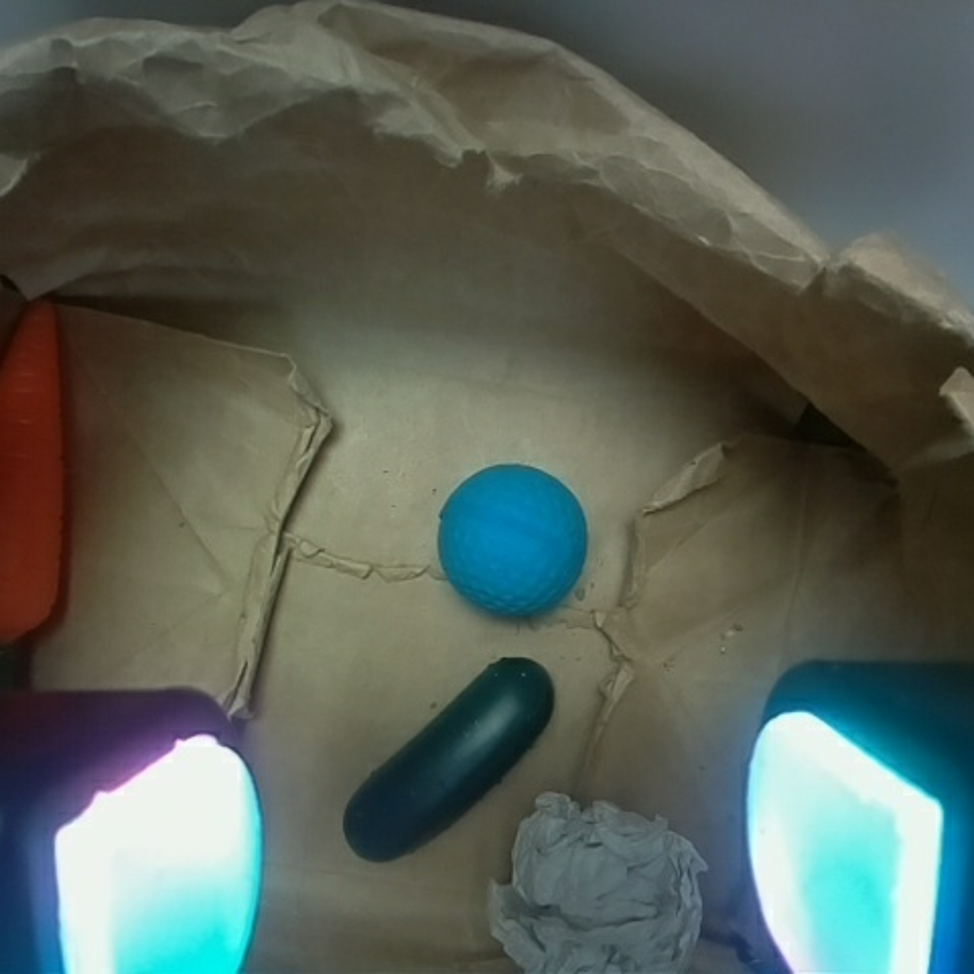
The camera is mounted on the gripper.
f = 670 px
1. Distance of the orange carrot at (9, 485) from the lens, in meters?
Approximately 0.184 meters
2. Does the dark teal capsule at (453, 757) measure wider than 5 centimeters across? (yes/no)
No
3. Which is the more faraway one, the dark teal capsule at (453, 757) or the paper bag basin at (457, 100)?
The dark teal capsule
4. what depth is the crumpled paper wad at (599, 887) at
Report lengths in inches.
Approximately 6.1 inches
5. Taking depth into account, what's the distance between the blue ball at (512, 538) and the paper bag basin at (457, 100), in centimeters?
Approximately 9.9 centimeters
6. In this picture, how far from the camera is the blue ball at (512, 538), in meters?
Approximately 0.171 meters
